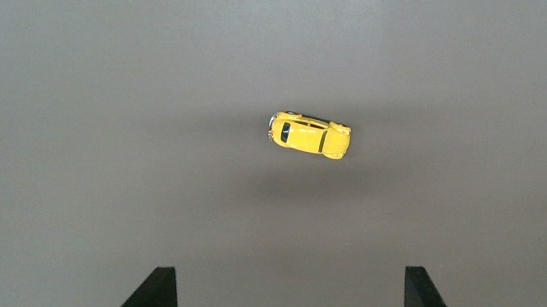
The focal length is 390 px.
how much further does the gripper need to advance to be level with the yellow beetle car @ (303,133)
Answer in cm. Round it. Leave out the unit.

34

